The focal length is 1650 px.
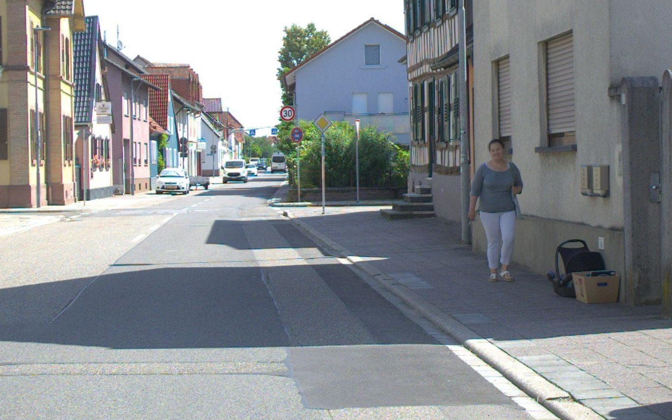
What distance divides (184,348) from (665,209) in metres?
4.76

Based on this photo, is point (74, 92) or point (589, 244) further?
point (74, 92)

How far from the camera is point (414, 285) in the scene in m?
19.4

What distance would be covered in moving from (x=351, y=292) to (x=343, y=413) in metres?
8.85

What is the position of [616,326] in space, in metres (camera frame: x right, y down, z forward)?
(2.39, 0.98, 14.17)

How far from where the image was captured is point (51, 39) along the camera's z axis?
62.8m

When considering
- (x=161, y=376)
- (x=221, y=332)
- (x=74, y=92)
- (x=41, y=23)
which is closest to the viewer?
(x=161, y=376)

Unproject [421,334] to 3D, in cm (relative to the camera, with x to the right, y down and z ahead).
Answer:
(74, 108, 1443)

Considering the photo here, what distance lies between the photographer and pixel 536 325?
14.5 metres

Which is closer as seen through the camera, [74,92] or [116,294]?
[116,294]

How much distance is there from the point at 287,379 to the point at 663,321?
168 inches

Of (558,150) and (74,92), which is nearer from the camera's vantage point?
(558,150)

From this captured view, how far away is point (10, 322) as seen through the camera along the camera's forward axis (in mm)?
15728

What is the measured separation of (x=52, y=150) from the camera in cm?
5910

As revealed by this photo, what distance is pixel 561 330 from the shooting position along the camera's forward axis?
46.0 ft

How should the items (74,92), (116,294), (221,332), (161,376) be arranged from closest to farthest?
(161,376) < (221,332) < (116,294) < (74,92)

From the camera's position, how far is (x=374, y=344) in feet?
44.3

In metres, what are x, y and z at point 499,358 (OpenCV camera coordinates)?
(1.22, 1.10, 12.39)

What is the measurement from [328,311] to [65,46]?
166 ft

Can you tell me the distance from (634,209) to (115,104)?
63413 millimetres

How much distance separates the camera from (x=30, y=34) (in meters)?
58.9

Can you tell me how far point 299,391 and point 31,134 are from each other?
4942 centimetres

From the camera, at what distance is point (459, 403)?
33.4 feet
